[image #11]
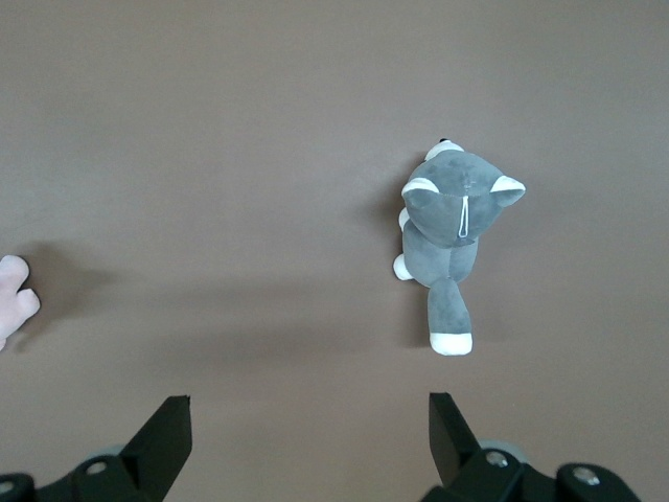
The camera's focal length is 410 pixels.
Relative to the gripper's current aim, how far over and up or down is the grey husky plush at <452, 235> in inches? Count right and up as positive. +5.9, +1.7
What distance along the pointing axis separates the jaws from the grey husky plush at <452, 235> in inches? 12.6
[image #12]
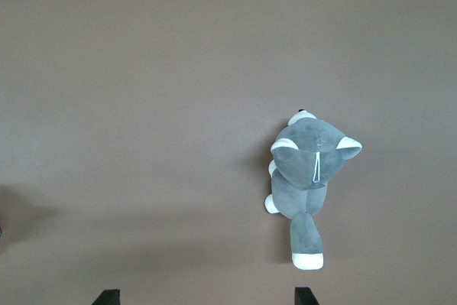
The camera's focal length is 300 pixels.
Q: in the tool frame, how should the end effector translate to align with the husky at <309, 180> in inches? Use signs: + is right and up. +5.7, +1.2
